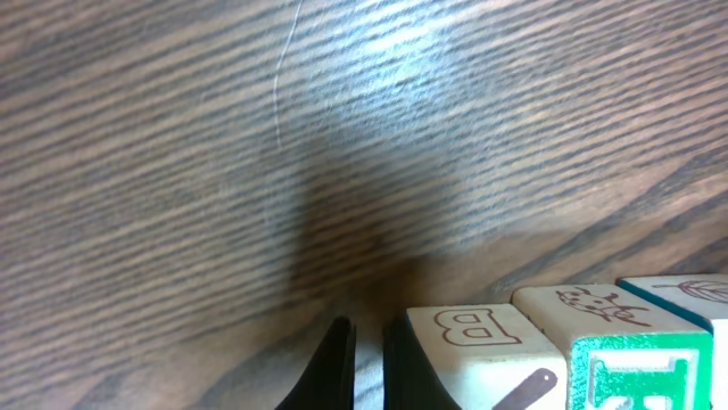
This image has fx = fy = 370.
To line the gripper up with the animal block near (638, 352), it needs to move 5.7 cm to the right.
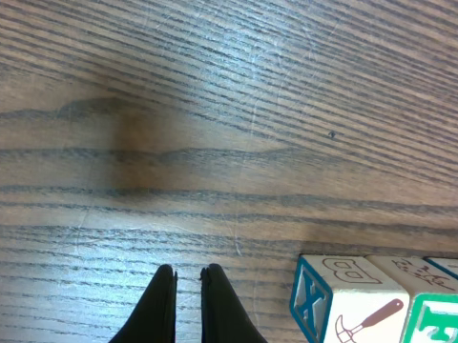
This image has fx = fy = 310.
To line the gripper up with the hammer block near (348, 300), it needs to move 6.0 cm to the right.
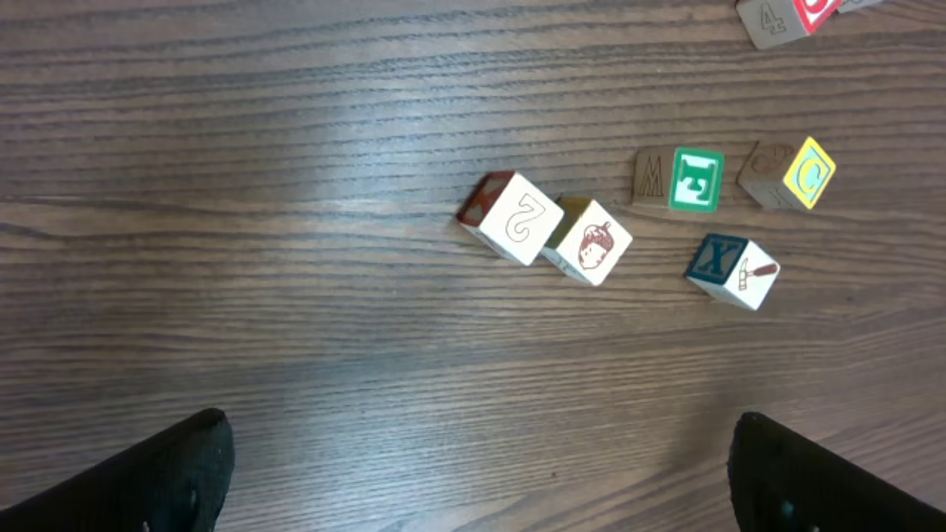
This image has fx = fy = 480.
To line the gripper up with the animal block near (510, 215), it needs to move 1.6 cm to the right.
